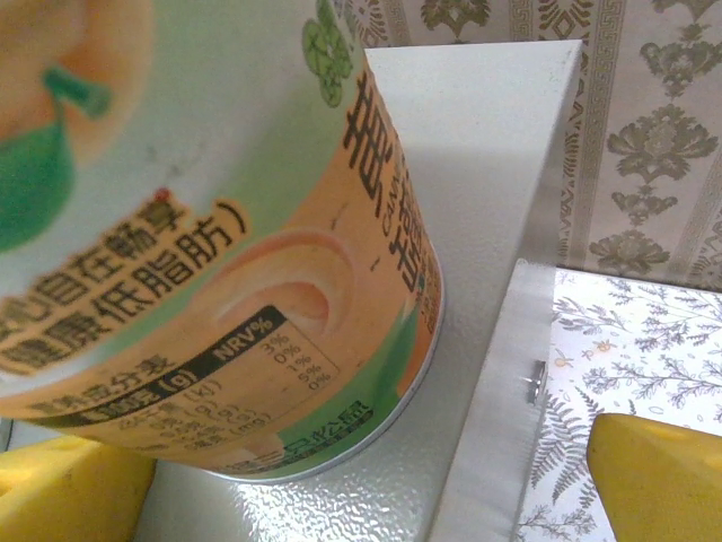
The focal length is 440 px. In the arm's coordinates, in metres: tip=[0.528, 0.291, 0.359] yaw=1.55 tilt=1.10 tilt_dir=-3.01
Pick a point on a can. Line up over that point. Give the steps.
Can: pixel (221, 288)
Spot straight below the gripper: (369, 438)
Error right in the image ≈ 0.004 m
Error up in the image ≈ -0.003 m
Image right, in the arm's axes = (cos(yaw), sin(yaw)) = (cos(1.55), sin(1.55)) = (0.021, 1.000)
Image up, in the arm's axes = (-sin(yaw), cos(yaw)) = (-1.000, 0.021)
Move = error right · image right + error up · image up = 0.004 · (0.021, 1.000) + (-0.003) · (-1.000, 0.021) = (0.003, 0.004) m
New position = tip + move = (0.528, 0.291) + (0.003, 0.004) = (0.531, 0.295) m
Distance to move = √(0.003² + 0.004²) = 0.005 m
Lined up to begin with (within 0.02 m)? 0.005 < 0.02, so yes
